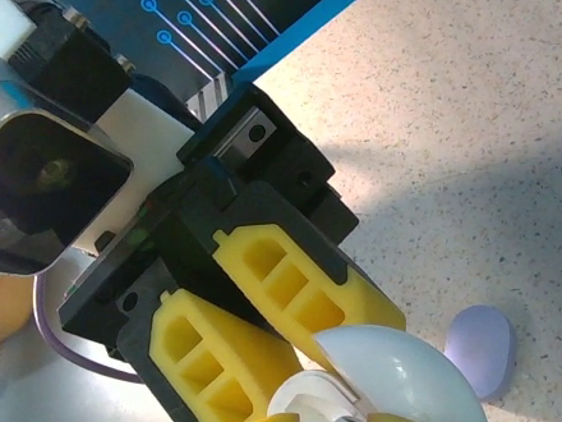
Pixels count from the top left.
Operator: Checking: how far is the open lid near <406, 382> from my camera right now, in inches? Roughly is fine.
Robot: 4 inches
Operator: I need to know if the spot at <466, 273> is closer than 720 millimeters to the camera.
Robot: yes
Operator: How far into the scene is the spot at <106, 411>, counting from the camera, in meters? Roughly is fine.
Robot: 0.54 meters
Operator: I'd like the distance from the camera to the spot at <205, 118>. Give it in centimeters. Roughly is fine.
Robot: 69 centimeters
